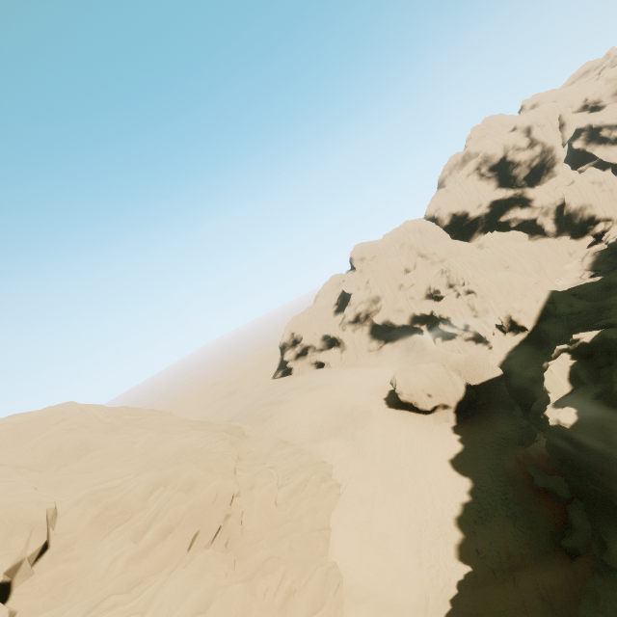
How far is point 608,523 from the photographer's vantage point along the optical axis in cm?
1514

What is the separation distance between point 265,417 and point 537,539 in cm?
4056

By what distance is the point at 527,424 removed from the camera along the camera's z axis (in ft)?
102

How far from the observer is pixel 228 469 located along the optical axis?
21672 mm

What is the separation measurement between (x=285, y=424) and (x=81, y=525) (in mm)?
33219

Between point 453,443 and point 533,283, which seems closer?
point 453,443

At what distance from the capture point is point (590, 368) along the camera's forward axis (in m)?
17.7

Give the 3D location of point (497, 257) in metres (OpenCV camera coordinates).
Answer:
(42.45, -11.34, 69.12)

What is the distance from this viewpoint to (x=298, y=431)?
4309 centimetres

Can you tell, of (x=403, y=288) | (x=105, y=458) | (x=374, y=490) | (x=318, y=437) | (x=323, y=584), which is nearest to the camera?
(x=323, y=584)

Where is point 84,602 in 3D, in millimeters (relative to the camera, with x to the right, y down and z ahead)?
(-7890, 10333, 10859)

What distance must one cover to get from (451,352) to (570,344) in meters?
36.2

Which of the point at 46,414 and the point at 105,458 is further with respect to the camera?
the point at 46,414

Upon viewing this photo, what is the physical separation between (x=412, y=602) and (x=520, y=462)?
14575mm

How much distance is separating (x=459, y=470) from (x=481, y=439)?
5258mm

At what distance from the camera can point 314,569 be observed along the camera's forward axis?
1797 centimetres

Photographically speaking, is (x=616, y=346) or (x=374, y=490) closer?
(x=616, y=346)

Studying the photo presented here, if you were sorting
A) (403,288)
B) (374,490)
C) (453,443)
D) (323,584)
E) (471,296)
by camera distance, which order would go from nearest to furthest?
(323,584) < (374,490) < (453,443) < (471,296) < (403,288)

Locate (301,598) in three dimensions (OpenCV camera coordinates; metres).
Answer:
(-0.37, 15.00, 15.97)

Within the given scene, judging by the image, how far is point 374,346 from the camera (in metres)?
76.6

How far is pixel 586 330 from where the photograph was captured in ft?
67.4

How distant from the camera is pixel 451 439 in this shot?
1319 inches

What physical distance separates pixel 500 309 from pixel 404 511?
3950 centimetres
